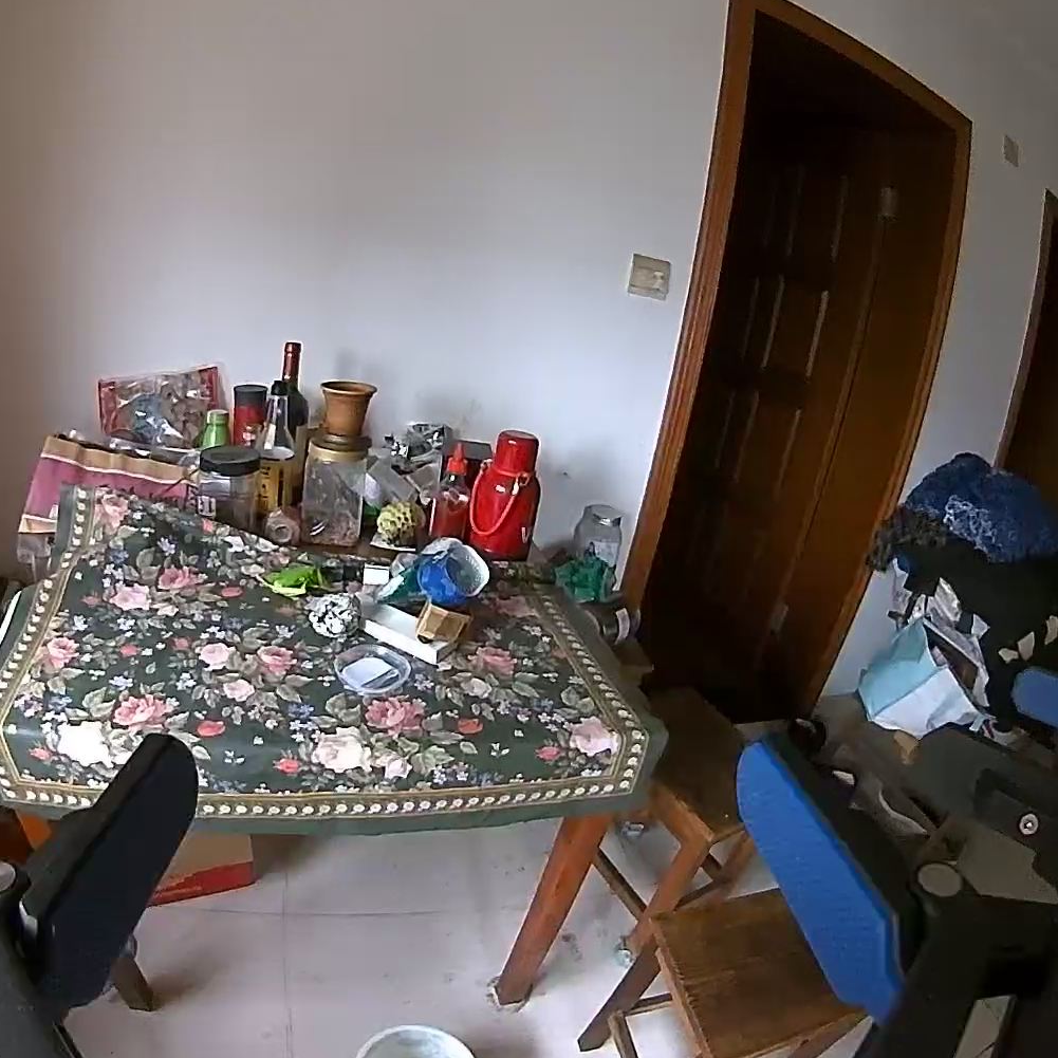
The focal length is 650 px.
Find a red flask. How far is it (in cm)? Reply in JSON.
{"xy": [504, 493], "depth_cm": 97.0}
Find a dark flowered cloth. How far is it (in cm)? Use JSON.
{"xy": [151, 626], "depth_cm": 71.2}
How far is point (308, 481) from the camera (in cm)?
96.1
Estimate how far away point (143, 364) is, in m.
1.089
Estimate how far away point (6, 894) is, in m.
0.062
